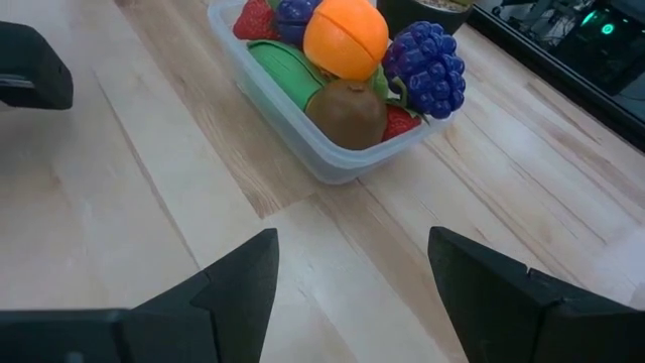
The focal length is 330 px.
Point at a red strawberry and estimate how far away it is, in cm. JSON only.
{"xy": [254, 28], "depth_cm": 24.1}
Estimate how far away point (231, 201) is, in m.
0.207
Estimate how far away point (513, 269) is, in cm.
7.3
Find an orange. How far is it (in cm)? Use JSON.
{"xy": [346, 34], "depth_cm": 19.0}
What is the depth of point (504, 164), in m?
0.291
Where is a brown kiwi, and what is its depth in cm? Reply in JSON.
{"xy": [346, 110], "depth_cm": 18.7}
